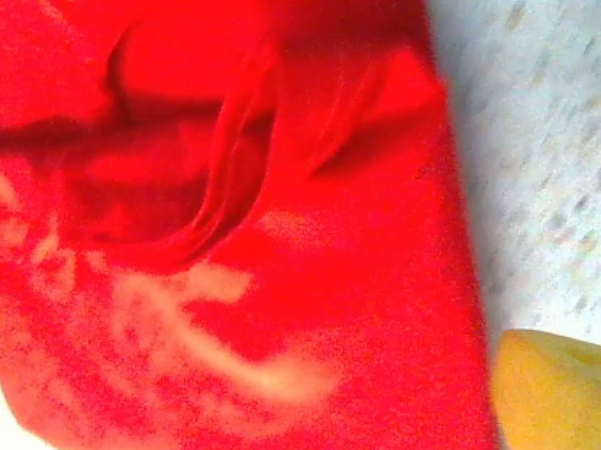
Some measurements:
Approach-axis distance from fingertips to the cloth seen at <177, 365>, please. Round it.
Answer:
8cm ahead.
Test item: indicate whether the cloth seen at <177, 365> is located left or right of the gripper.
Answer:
Easy: left.
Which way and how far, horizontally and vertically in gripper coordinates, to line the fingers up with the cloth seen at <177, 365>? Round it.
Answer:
It's 2cm left and 9cm down.
